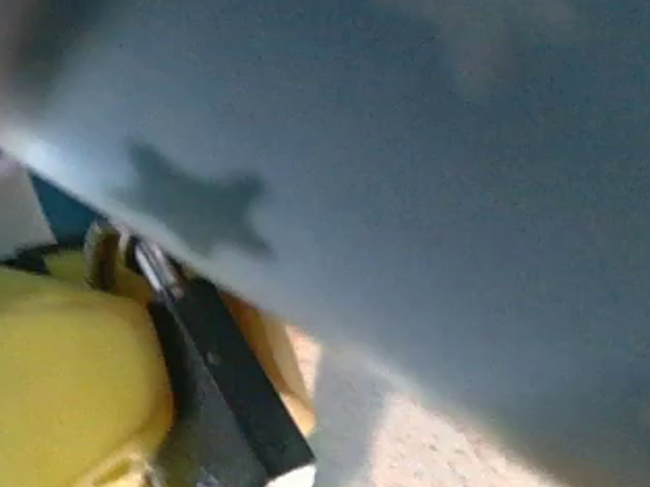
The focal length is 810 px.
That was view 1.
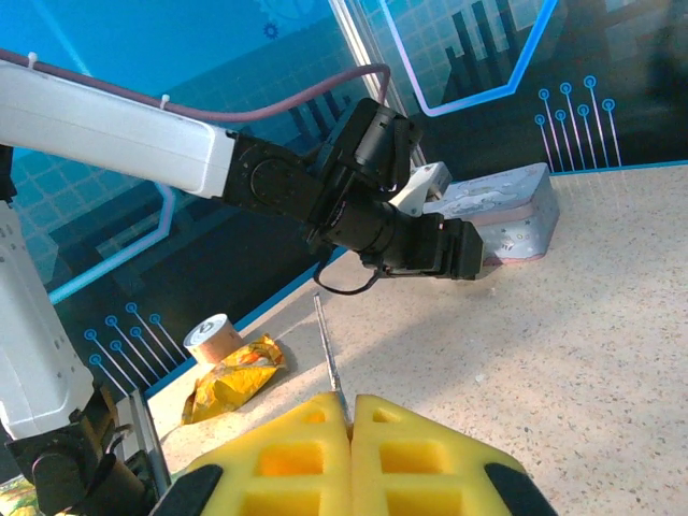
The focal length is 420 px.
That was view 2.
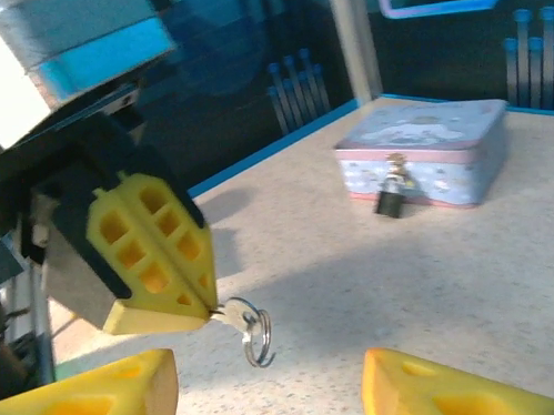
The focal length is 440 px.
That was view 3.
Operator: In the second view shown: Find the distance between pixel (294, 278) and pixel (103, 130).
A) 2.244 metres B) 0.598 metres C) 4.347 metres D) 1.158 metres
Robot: B)
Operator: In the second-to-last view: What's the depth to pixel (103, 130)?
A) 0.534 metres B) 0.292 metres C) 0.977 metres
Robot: B)
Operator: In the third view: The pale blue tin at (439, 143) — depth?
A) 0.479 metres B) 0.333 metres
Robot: A)
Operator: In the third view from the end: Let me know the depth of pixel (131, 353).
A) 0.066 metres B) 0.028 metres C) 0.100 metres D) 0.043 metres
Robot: C)
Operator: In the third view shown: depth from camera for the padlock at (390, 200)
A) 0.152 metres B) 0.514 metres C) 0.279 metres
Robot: B)
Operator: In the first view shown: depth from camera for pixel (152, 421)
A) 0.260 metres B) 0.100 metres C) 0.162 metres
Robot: B)
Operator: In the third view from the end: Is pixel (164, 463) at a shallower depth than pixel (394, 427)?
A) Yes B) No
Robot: A)
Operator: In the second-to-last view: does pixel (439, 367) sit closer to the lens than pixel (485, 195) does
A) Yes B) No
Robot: A)
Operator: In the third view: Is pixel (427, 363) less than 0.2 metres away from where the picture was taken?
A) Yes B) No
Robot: A)
